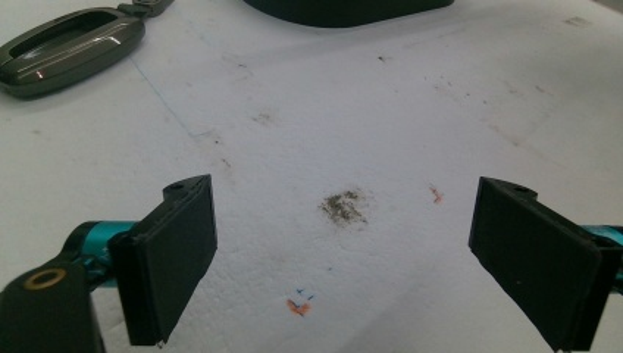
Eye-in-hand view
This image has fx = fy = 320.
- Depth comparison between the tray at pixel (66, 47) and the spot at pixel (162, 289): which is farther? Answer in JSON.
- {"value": "tray at pixel (66, 47)"}
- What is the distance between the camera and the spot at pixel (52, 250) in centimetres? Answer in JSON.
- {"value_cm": 12.4}
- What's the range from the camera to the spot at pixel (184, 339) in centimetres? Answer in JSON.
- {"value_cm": 11.3}
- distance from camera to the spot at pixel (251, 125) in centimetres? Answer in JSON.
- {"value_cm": 18.7}
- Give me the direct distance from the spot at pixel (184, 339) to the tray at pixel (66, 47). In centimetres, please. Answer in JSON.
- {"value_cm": 17.1}
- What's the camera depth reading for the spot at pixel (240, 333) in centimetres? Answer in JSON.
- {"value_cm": 11.7}
